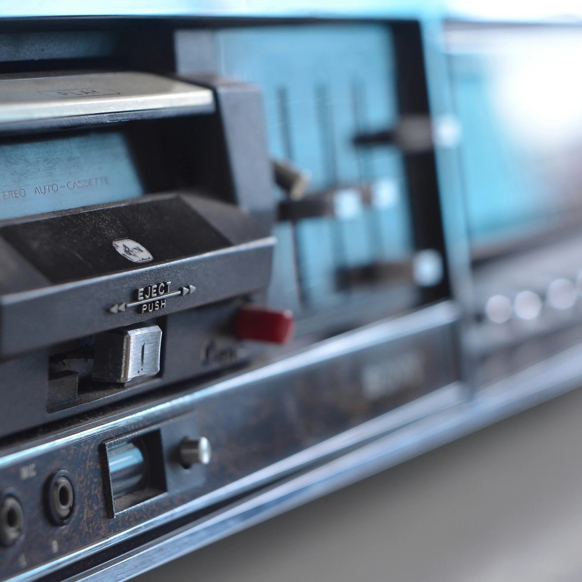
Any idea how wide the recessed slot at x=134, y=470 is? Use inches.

0.6 in

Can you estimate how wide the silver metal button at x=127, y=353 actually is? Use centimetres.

1.2 cm

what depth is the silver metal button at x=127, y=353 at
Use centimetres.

28.4 cm

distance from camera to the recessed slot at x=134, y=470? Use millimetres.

302 mm

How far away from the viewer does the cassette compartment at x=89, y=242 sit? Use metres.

0.280 m

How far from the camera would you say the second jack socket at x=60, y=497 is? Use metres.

0.281 m

